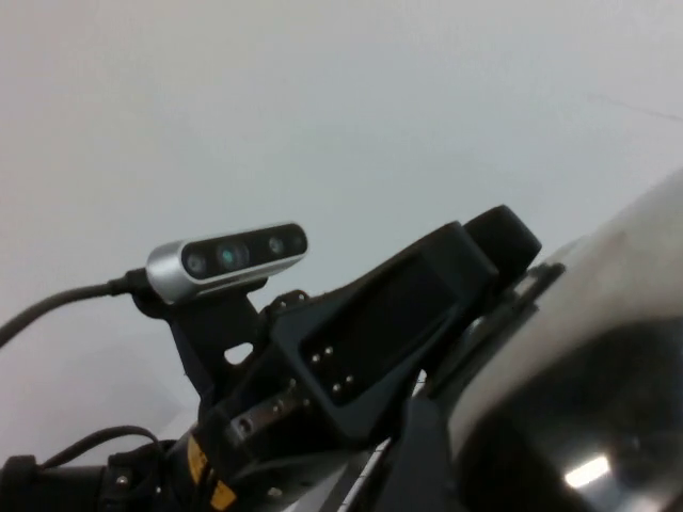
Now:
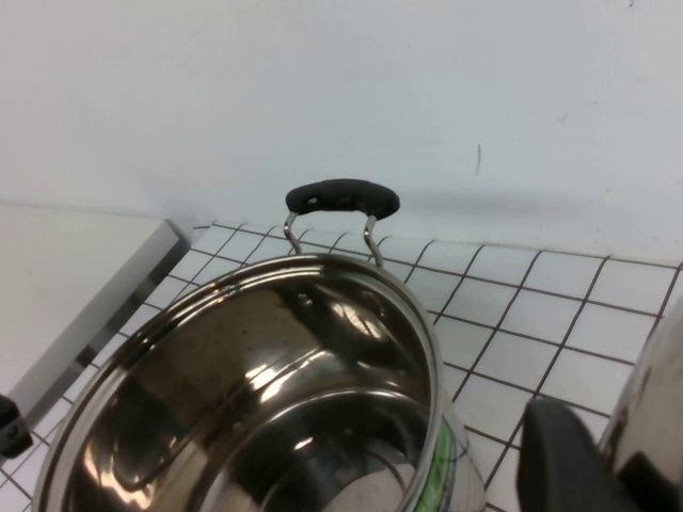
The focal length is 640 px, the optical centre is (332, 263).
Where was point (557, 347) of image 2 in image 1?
out of view
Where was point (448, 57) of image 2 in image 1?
[616, 188]
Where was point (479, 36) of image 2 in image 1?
[637, 169]
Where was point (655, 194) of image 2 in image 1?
out of view
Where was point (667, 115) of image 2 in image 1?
out of view
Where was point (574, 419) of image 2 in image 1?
on the gripper
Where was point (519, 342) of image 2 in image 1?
out of view
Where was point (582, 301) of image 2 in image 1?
out of view
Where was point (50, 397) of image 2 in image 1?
out of view
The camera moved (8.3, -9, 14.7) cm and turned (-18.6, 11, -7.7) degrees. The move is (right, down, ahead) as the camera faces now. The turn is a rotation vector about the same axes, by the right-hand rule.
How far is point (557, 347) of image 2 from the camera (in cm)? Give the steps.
Same point in image 1: out of view, so can't triangulate
Depth by eye ~ 42.1 cm
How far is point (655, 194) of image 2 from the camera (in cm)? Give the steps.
Same point in image 1: out of view, so can't triangulate
Depth by eye ~ 40.8 cm
